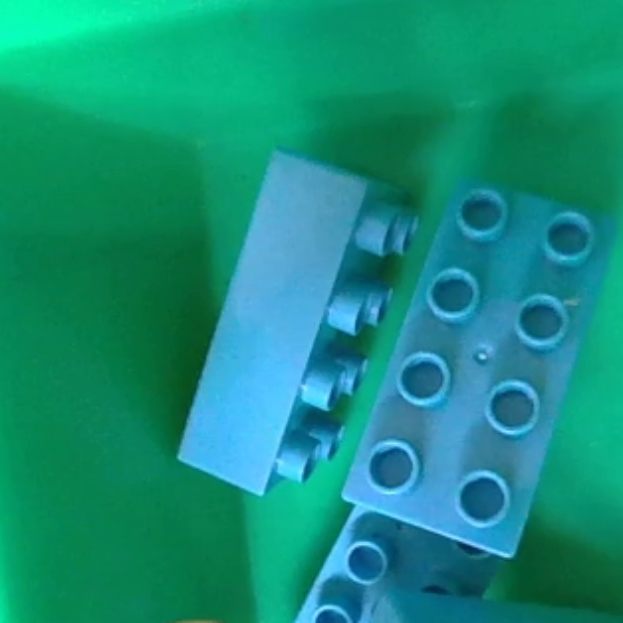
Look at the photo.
Could you tell me the width of the blue brick at pixel (306, 288)?
Answer:
2.9 cm.
Give an estimate of the overall length of the blue brick at pixel (306, 288).
Answer:
6.3 cm.
